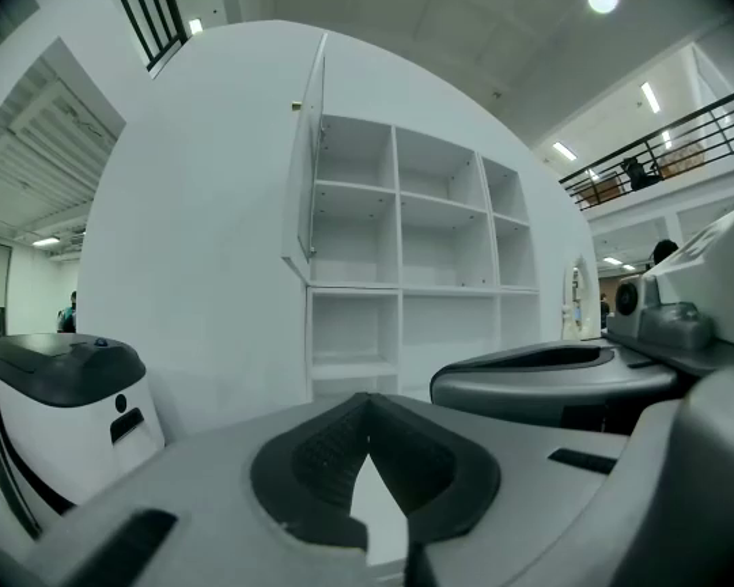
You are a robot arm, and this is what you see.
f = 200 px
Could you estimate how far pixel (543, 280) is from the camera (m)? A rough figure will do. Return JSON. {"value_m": 1.12}
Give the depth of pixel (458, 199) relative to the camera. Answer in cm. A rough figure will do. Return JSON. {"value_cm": 89}
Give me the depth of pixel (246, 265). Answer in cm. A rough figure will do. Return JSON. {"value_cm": 73}
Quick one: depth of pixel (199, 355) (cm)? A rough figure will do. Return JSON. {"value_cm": 65}
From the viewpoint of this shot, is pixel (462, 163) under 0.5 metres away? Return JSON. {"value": false}
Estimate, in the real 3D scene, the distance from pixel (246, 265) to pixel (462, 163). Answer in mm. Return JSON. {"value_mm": 1061}
